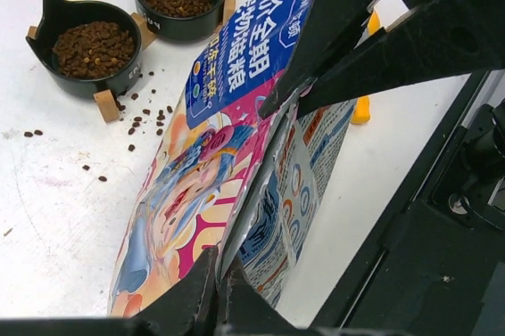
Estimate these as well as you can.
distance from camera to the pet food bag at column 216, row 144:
24.5 centimeters
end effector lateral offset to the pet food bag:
0.9 centimeters left
